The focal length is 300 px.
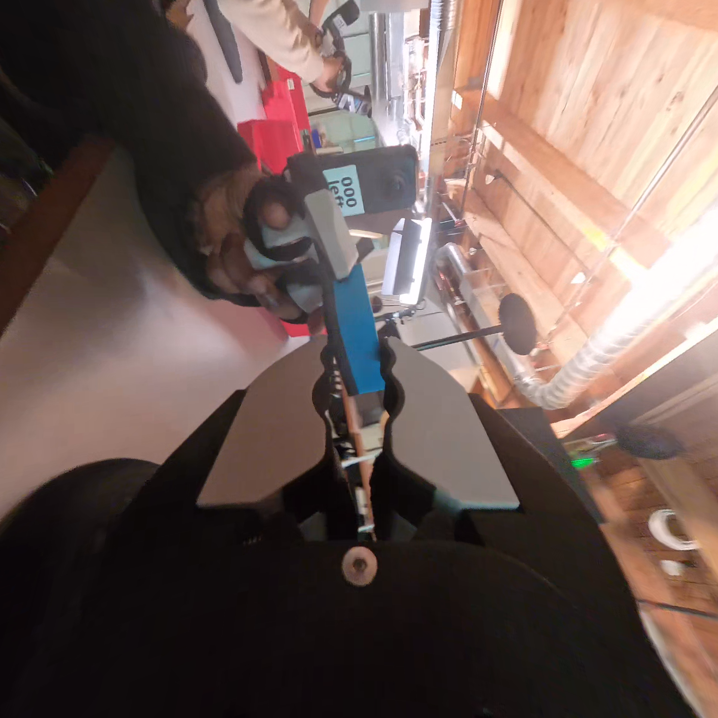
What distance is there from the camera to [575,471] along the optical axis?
722 millimetres

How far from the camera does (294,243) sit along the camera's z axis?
0.583ft

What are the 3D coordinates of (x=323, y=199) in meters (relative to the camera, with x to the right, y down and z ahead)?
(-0.018, -0.081, 0.153)

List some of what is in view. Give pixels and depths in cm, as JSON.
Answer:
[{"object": "block", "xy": [357, 334], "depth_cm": 13.6}]

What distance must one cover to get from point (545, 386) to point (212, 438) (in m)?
3.631

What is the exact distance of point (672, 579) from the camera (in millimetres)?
3044

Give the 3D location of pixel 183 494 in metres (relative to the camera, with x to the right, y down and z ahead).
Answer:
(-0.037, 0.029, 0.064)

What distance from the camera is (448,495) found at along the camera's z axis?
0.065 meters

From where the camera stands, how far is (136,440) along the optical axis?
0.162 m

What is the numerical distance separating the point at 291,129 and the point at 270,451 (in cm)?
52.7

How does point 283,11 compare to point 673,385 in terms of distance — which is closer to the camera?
point 283,11

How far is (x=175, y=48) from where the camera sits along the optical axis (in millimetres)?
174

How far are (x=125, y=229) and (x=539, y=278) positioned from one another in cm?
460.4

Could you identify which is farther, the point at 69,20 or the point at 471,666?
the point at 69,20

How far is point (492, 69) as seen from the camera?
157.02 inches

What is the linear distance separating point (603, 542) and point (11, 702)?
0.494ft

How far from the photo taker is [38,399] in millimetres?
118

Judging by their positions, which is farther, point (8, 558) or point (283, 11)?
point (283, 11)
